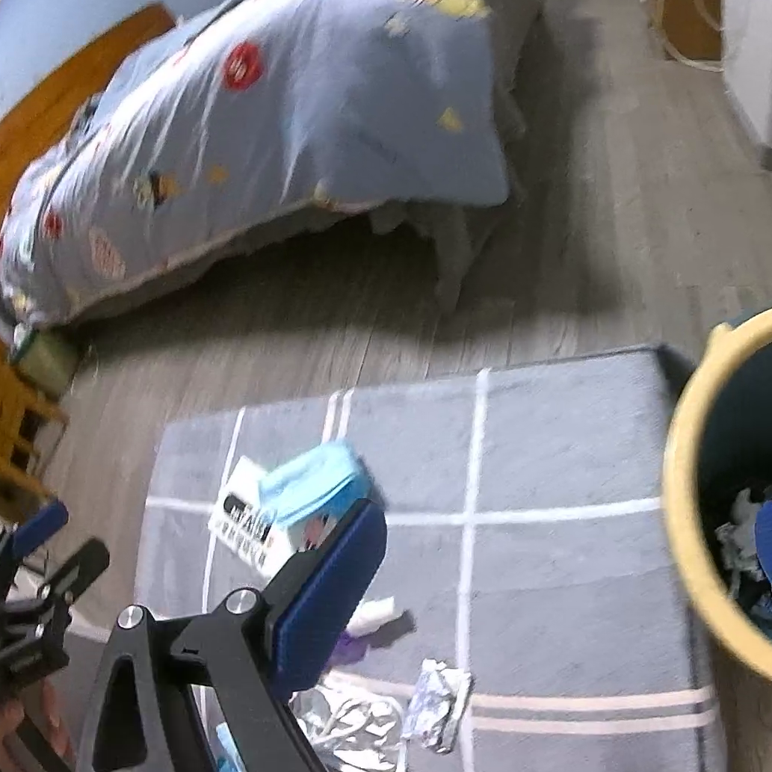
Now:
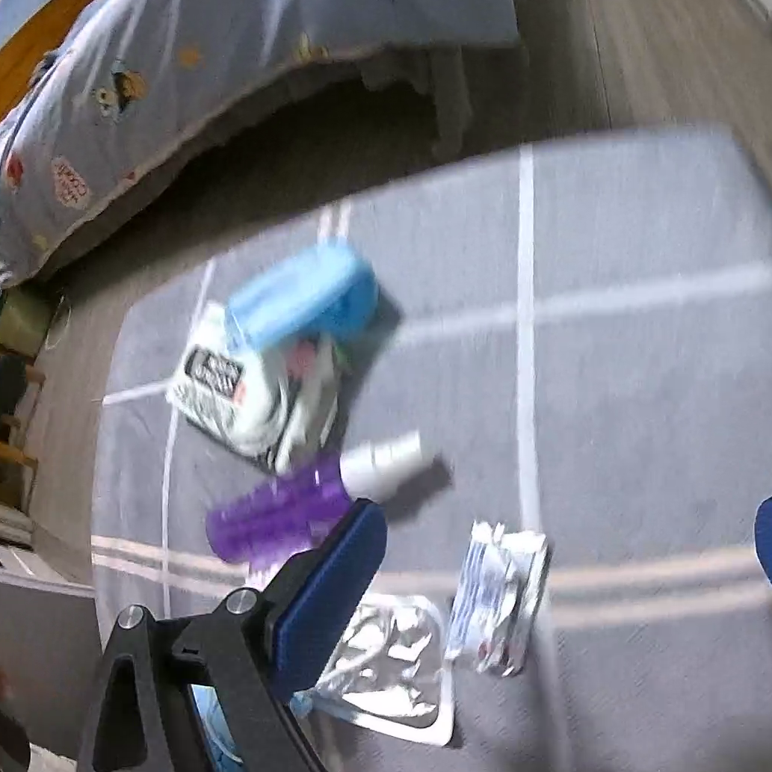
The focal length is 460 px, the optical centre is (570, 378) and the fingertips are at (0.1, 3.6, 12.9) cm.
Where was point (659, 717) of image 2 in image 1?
out of view
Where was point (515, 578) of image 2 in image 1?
[449, 695]
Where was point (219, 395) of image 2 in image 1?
[253, 540]
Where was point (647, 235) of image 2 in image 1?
[562, 465]
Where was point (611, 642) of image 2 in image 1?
[508, 742]
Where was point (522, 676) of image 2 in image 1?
[450, 754]
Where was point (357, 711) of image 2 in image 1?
[342, 762]
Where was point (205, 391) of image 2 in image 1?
[242, 533]
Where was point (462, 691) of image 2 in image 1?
[412, 758]
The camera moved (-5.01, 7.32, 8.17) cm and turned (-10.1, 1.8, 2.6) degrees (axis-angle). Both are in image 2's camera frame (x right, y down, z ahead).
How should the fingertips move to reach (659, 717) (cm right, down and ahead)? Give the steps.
Same point in image 1: out of view, so can't triangulate
Depth ~ 13.9 cm
Right of the camera ~ 3.4 cm
Down from the camera ~ 13.0 cm
From the fingertips = (right, down, depth) - fingertips = (3.4, 13.0, 13.9) - (0.1, 3.6, 12.9) = (3.3, 9.4, 1.0) cm
Is that point where the fingertips would close? no
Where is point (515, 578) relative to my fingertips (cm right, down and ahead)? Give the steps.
Same point in image 1: (449, 695)
Lens distortion: too large to triangulate
Depth ~ 16.5 cm
Right of the camera ~ -2.1 cm
Down from the camera ~ 7.7 cm
From the fingertips = (right, down, depth) - fingertips = (-2.1, 7.7, 16.5) - (0.1, 3.6, 12.9) = (-2.2, 4.1, 3.6) cm
Is that point where the fingertips would close? no
